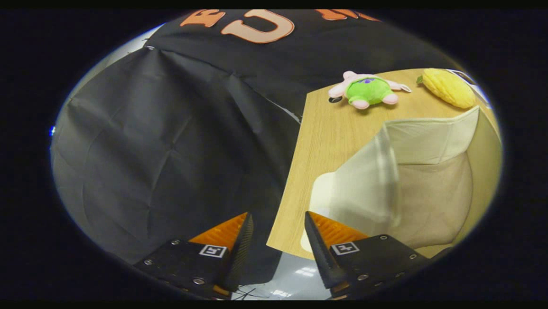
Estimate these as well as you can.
Hey, which is nearer the camera, the wooden table at [334, 126] or the point at [184, 117]? Reply in plain English.
Answer:
The wooden table at [334, 126] is nearer the lens.
what depth is the point at [211, 61] at
(Unit: centimeters) Reply in plain English.
Answer:
62.6 centimeters, roughly.
I'm checking: the point at [171, 149] further than 36 centimeters from the camera?
Answer:
Yes
What's the distance to the point at [203, 216] from the camera position? (Unit: centimeters) Reply in plain English.
Answer:
Roughly 61.5 centimeters from the viewpoint.
I'd like to know the distance between the wooden table at [334, 126] and the point at [184, 117]. (Unit: centimeters) Reply in plain English.
Answer:
It comes to 62.6 centimeters.
The point at [300, 100] is how far from the camera? (Unit: centimeters) Reply in plain English.
Answer:
Approximately 84.5 centimeters.
what is distance of the point at [262, 44] to the camera
(Unit: centimeters) Reply in plain English.
Answer:
I'd estimate 51.7 centimeters.
